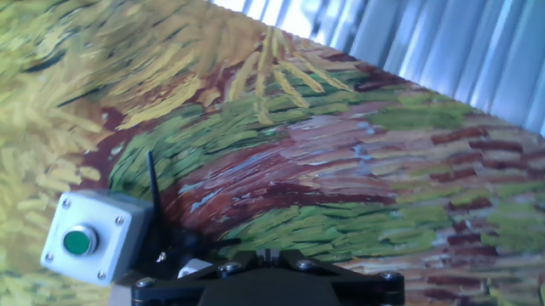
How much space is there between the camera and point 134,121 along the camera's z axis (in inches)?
16.73

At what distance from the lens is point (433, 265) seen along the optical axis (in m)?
0.405

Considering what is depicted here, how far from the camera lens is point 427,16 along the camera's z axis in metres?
0.416

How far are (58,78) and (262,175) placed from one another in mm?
249

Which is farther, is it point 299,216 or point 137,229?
point 299,216

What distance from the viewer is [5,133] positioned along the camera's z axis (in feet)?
1.407

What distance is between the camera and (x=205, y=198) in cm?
41.9

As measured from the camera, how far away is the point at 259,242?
0.415 meters

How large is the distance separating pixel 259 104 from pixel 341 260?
0.189 meters

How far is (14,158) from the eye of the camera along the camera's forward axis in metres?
0.429

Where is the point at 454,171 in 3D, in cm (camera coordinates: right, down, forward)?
(18.9, 2.3, 40.7)

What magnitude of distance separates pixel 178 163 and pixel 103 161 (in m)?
0.083

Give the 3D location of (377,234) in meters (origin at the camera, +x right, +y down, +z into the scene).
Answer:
(0.109, 0.090, 0.409)

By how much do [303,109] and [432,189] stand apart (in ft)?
0.525

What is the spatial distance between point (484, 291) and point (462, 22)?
0.936ft

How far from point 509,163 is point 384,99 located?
14.5cm

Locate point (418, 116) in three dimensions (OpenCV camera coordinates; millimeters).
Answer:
(153, -36, 411)

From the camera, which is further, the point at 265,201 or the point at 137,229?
the point at 265,201

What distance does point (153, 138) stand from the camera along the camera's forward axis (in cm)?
42.4

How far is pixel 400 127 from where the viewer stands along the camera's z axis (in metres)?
0.411

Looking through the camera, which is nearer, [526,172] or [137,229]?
[137,229]
